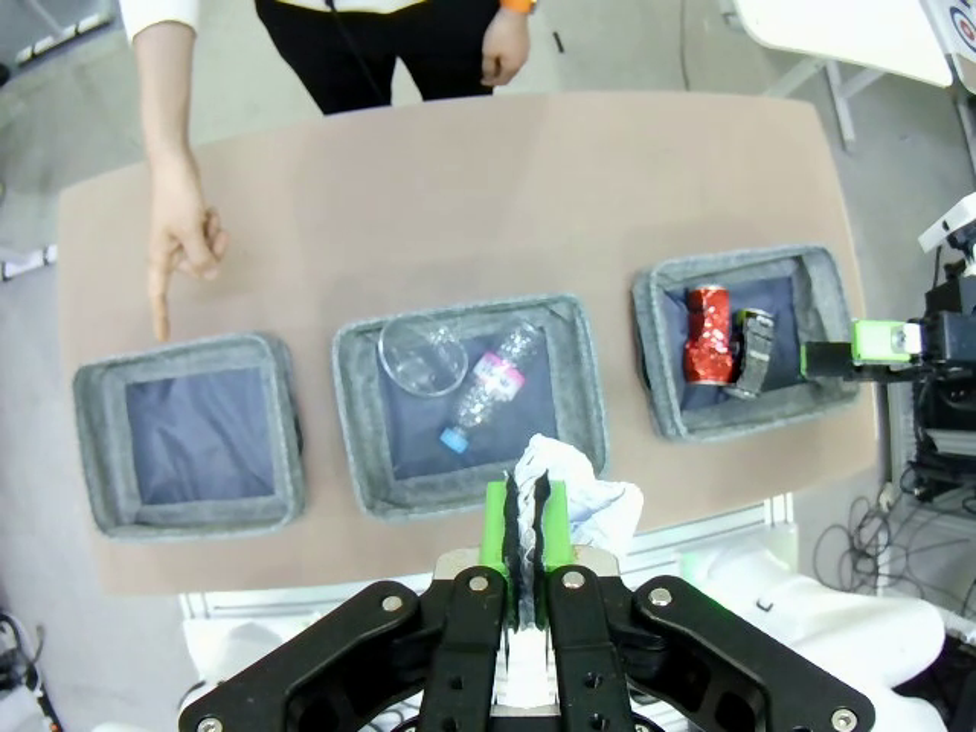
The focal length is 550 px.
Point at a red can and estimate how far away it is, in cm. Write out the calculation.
Position in the image: (709, 359)
Edges: (709, 285), (709, 385)
Apparent size = 385 - 285 = 100 px
Physical size ≈ 12.3 cm
Distance = focal length · physical size / apparent size = 550 · 12.3 / 100 = 67.7 cm
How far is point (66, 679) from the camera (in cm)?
138.0
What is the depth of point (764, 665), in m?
0.078
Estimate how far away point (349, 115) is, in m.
0.662
